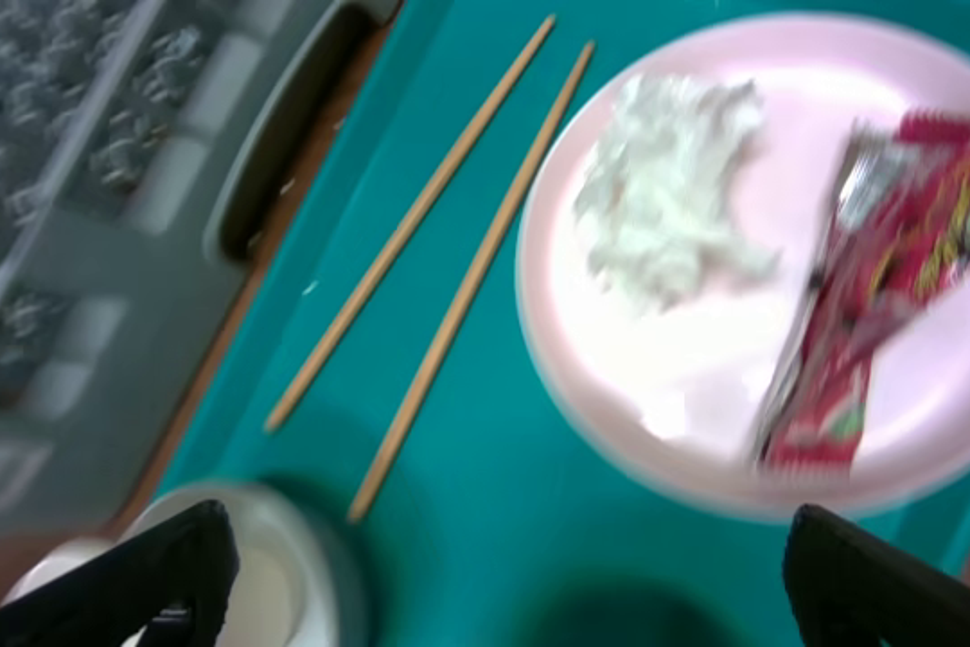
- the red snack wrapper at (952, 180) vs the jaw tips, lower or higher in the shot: Higher.
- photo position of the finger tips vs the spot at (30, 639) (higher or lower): Higher.
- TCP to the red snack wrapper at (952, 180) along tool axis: 113 millimeters.
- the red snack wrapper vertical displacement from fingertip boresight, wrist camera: 36 millimeters up.
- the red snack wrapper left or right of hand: Right.
